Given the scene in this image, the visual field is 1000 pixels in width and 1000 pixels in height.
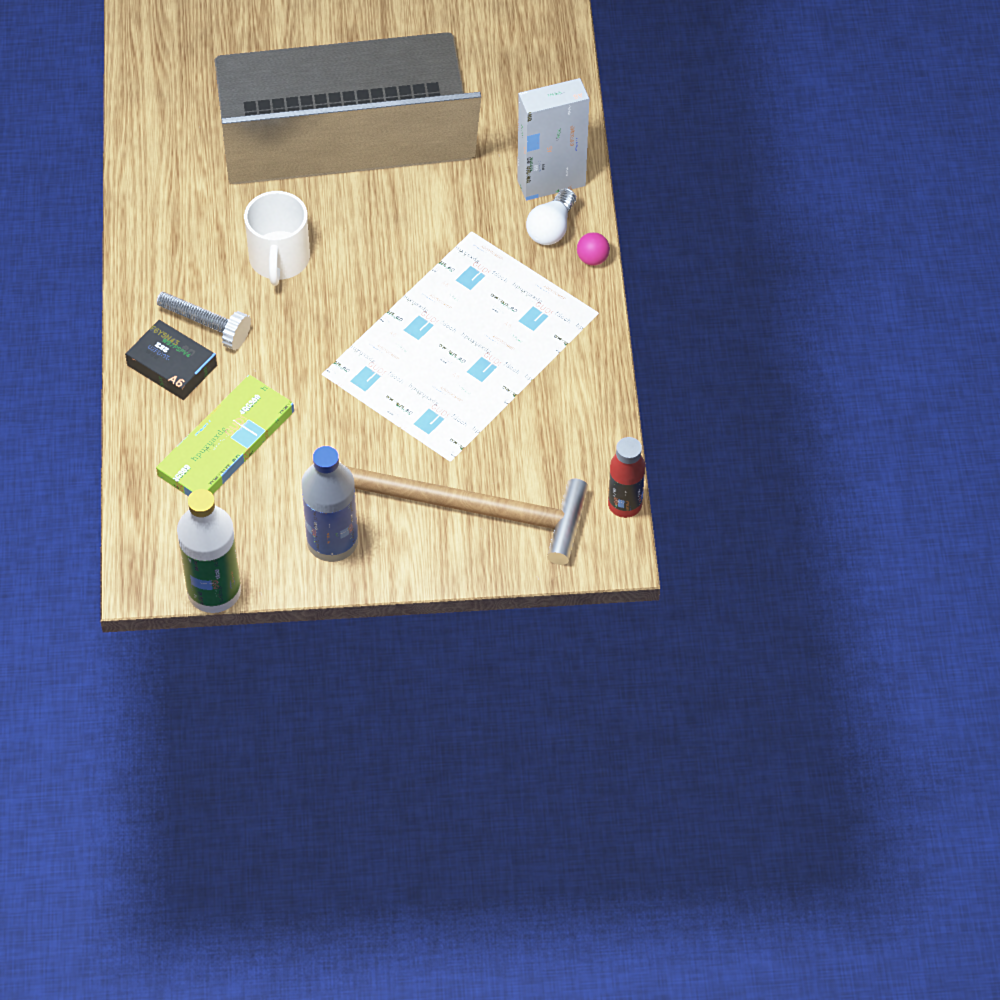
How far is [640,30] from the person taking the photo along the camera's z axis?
5.110 metres

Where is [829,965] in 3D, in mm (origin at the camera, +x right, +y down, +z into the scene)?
(465, 656, 4126)

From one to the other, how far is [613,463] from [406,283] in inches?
17.26

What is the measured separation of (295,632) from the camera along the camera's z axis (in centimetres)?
442.7

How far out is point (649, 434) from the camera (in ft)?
15.198

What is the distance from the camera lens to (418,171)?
3.873 meters

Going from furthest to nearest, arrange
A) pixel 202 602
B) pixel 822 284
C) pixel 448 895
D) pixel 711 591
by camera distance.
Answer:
pixel 822 284 > pixel 711 591 > pixel 448 895 > pixel 202 602

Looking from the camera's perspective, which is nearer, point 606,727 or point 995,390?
point 606,727

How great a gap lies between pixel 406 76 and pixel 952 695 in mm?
1251

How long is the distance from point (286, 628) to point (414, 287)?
0.841 meters

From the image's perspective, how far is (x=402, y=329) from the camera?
12.230ft

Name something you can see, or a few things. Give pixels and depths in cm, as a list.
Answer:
- box (171, 359): 366.7 cm

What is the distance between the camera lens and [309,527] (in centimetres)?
349.1

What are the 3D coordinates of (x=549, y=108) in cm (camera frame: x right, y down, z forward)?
(6.3, -49.6, 370.7)

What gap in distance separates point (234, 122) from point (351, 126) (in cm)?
15.6

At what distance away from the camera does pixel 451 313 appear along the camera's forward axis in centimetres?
374.2

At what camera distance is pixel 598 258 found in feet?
12.334

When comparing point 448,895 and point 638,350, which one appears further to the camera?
point 638,350
